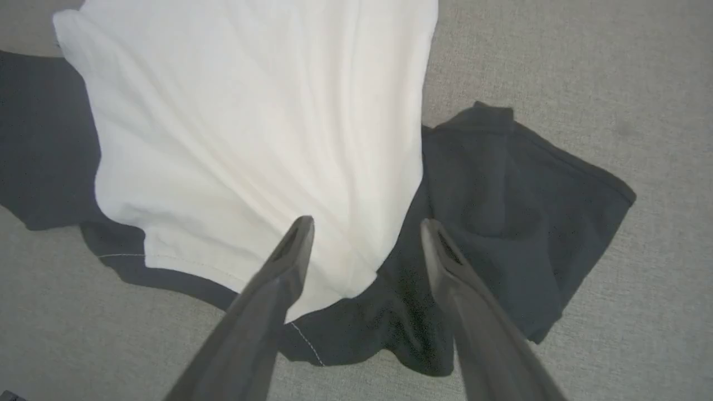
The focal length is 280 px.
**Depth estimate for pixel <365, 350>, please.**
Roughly 15.9 centimetres.

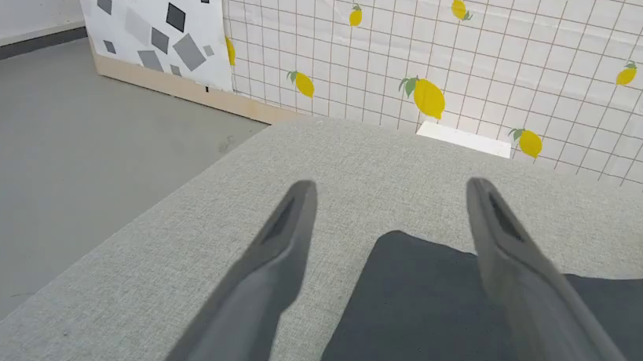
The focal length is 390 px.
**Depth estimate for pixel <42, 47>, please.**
Roughly 165.7 centimetres.

